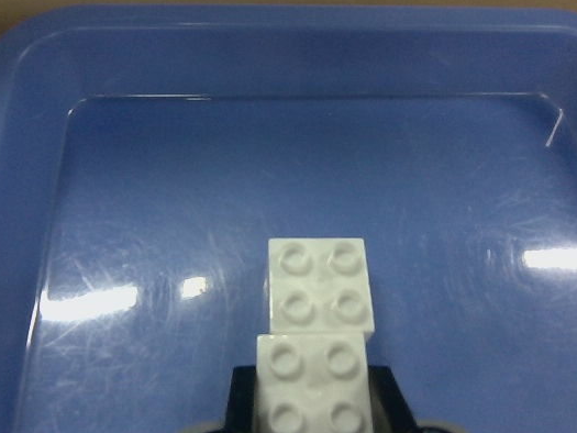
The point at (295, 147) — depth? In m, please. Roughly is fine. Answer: 0.21 m
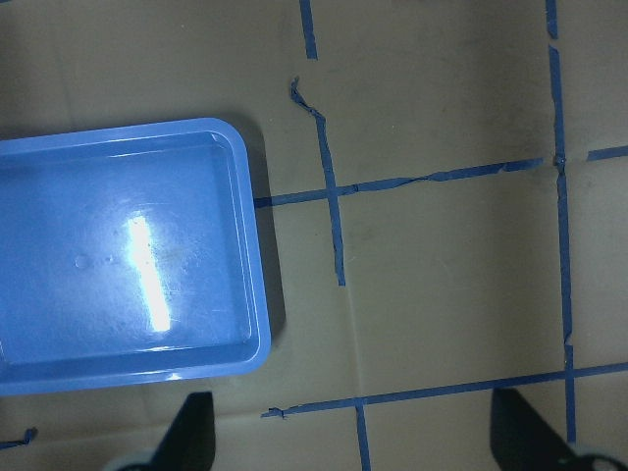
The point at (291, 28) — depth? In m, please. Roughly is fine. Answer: 0.45 m
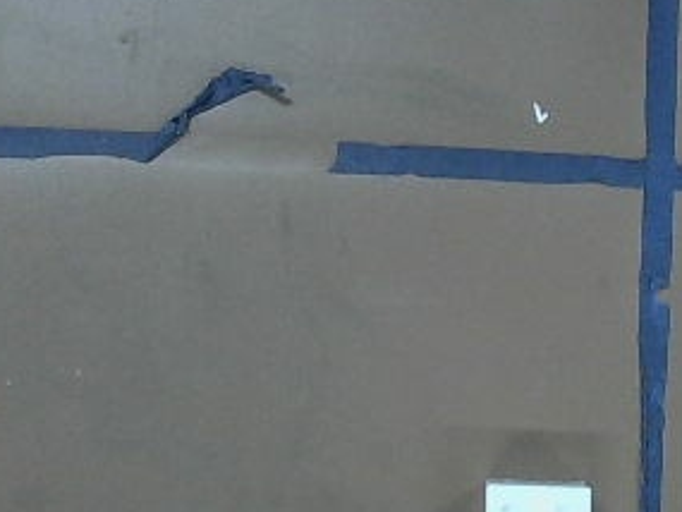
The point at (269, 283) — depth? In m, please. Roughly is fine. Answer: 0.36 m
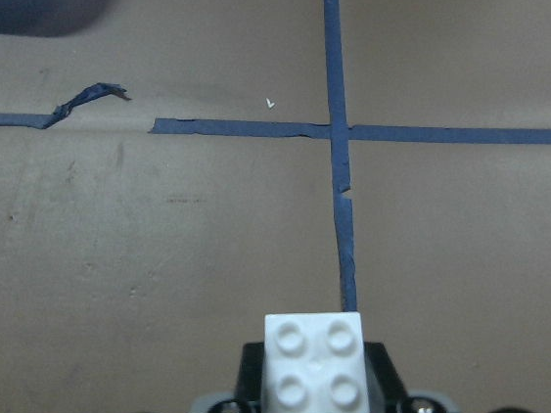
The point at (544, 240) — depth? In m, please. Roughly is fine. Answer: 0.24 m
